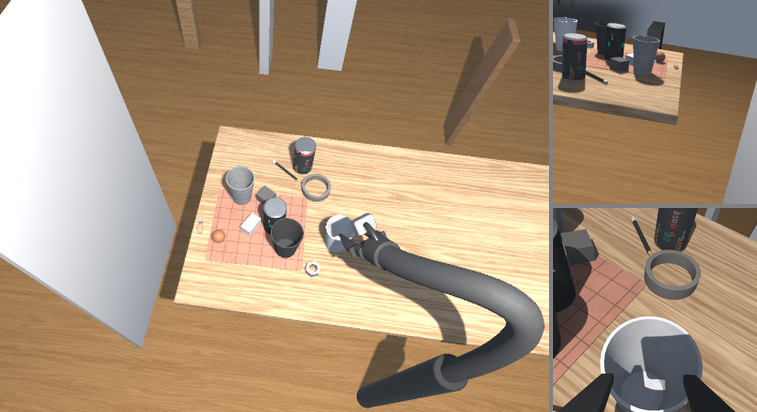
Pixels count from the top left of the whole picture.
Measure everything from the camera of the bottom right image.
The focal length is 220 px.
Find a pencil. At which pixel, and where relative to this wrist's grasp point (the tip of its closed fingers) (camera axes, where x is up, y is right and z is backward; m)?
(641,236), offset (0.181, -0.022, -0.299)

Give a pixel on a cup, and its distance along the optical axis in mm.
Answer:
(650, 364), 258 mm

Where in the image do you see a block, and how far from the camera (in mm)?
(578, 246), 343 mm

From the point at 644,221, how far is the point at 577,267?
18.9 cm

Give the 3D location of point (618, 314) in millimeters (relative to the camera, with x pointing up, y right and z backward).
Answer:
(-7, -54, -319)

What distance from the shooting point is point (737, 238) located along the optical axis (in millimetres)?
471

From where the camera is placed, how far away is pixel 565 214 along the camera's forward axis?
1.455ft

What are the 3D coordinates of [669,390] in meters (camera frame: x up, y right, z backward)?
(-0.089, 0.016, -0.237)

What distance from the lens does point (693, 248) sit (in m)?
0.432

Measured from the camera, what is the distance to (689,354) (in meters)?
0.194

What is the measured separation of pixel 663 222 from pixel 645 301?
0.464 ft

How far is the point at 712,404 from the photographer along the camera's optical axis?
9.2 centimetres

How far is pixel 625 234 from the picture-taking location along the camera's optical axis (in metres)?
0.431

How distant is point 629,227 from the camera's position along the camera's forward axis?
44.5 cm

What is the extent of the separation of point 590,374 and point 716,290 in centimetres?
24.3

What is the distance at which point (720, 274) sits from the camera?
1.307 ft
